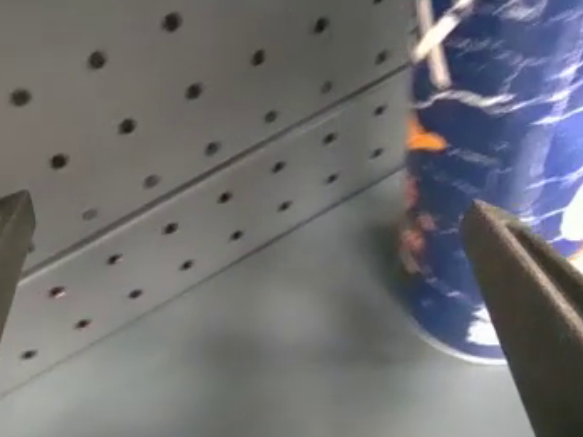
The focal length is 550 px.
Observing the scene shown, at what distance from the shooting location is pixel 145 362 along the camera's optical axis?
207mm

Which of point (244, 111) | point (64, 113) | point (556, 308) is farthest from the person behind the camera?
point (244, 111)

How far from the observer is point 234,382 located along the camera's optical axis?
202mm

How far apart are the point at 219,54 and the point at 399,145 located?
0.105 m

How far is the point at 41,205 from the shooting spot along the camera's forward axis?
0.534ft

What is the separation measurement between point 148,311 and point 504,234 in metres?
0.148

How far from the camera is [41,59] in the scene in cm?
13.7

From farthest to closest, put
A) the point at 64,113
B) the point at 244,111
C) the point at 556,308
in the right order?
the point at 244,111 → the point at 64,113 → the point at 556,308

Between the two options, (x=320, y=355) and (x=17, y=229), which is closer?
(x=17, y=229)

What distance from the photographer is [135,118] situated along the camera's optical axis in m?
0.165

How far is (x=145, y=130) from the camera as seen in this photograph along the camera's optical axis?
17.0 centimetres

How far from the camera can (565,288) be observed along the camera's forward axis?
0.105m

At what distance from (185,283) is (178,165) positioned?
58 millimetres

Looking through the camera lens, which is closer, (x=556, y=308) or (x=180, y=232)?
(x=556, y=308)

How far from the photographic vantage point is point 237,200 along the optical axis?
212 mm

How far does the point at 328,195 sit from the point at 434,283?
2.63 inches

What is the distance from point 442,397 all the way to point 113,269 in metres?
0.125

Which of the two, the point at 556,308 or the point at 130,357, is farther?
the point at 130,357

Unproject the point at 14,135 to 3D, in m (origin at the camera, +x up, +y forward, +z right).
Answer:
(0.024, 0.144, -0.077)

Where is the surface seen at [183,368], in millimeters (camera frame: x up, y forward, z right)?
(-58, 205, -41)

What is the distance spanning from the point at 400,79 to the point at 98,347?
0.158m

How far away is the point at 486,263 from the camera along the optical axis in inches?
4.84

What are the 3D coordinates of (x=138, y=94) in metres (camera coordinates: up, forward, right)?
(0.037, 0.161, -0.046)
